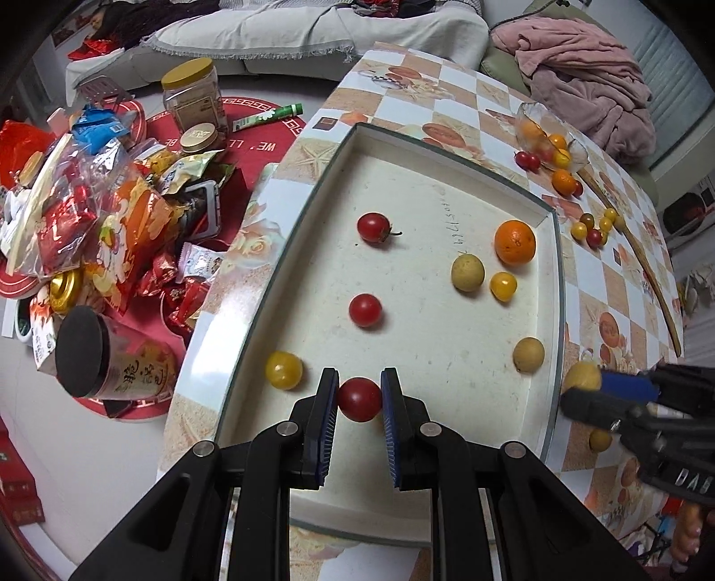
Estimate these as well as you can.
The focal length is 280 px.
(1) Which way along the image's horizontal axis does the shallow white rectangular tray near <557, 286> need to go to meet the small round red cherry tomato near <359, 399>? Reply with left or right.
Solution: left
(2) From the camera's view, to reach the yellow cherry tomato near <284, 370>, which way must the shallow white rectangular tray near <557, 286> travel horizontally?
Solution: left
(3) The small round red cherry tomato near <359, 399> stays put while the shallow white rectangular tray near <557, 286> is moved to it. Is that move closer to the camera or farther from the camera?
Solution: closer
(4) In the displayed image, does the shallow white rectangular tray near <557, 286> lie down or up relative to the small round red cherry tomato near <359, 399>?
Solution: up
